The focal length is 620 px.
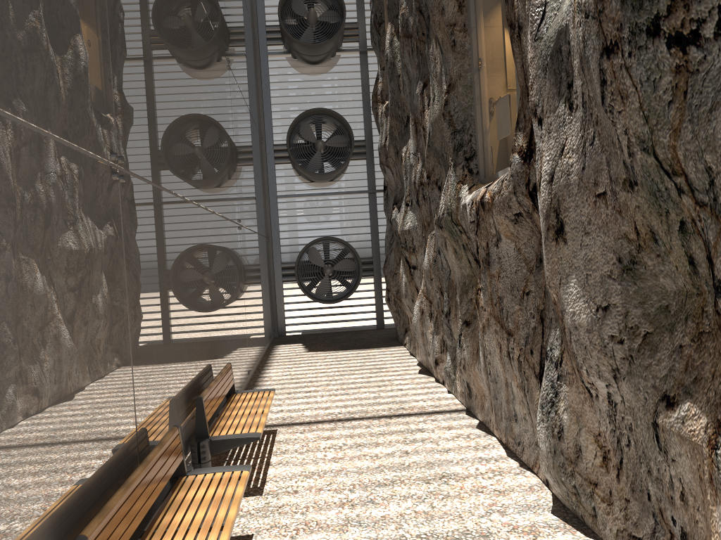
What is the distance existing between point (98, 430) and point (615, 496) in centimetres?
305

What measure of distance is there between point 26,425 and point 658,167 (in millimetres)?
2966

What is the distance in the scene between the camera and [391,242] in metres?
14.0

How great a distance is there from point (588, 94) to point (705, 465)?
2.06 m

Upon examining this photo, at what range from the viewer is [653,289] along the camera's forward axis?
3375 millimetres

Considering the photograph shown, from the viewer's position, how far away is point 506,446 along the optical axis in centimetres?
596

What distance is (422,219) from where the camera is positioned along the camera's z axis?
32.1 ft

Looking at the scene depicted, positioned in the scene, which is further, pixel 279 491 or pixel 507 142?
pixel 507 142

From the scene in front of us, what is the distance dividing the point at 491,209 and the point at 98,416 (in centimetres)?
363

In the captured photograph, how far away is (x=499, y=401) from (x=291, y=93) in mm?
12128

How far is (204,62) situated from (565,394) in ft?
18.4

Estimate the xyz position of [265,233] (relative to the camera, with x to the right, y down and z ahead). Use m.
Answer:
(-2.29, -0.89, 15.11)

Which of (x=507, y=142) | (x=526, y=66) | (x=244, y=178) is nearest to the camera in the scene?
(x=526, y=66)

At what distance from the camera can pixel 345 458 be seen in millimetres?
5907

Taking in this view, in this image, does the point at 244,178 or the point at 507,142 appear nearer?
the point at 507,142

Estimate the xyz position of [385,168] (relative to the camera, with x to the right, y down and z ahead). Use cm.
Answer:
(54, -219, 1346)

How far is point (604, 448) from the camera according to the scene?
3.94 meters

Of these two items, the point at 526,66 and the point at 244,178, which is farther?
the point at 244,178

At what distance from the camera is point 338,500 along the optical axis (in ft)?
16.0

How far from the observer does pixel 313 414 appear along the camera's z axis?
7663mm

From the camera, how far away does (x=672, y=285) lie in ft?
10.8

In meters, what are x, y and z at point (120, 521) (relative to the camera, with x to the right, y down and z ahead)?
(-1.16, 1.21, 3.01)

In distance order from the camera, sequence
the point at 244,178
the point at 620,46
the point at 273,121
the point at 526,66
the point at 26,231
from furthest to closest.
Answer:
the point at 273,121, the point at 244,178, the point at 526,66, the point at 620,46, the point at 26,231
